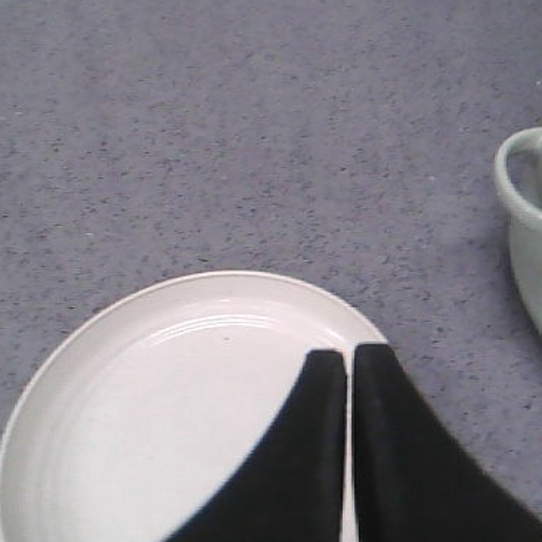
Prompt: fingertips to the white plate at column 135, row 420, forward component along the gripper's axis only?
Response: About 7.9 in, forward only.

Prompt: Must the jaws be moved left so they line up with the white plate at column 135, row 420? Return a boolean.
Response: true

